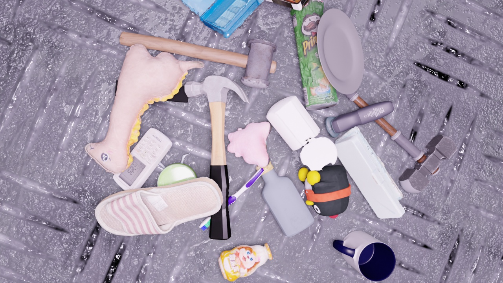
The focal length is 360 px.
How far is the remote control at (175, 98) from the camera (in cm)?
75.8
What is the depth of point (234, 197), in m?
0.749
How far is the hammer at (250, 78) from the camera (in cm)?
75.6
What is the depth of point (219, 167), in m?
0.713
